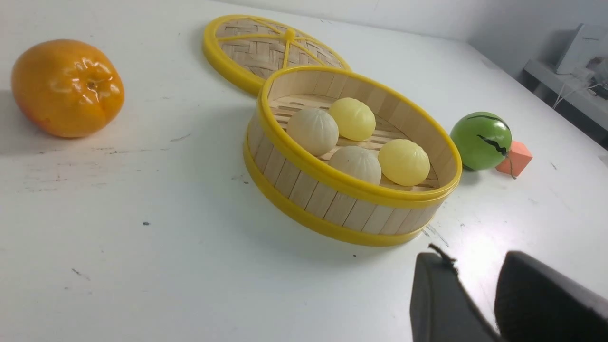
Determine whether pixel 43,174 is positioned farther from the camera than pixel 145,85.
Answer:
No
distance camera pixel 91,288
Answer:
~28.0 cm
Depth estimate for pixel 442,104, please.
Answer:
~73.0 cm
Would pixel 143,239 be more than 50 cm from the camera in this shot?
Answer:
No
